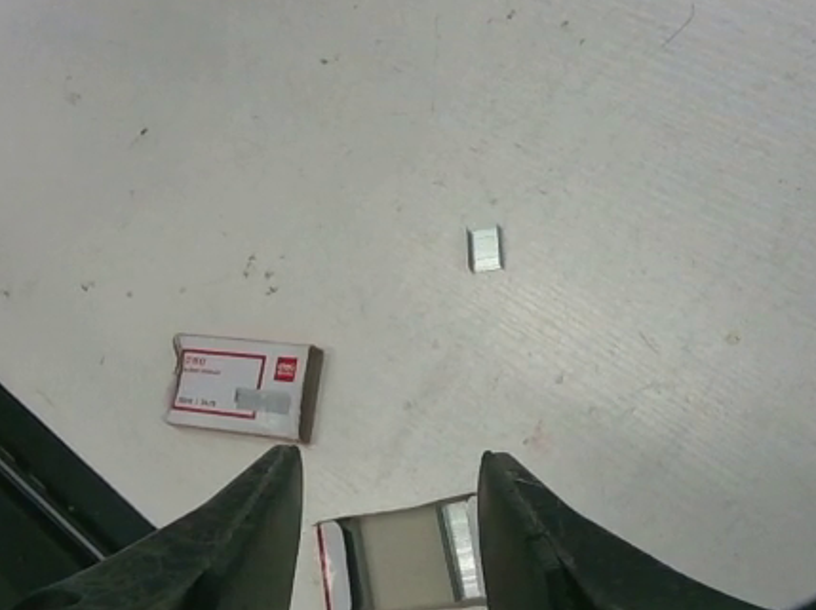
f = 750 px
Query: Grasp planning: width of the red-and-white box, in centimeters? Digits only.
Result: 3.9
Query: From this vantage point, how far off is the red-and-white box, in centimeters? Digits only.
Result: 31.1
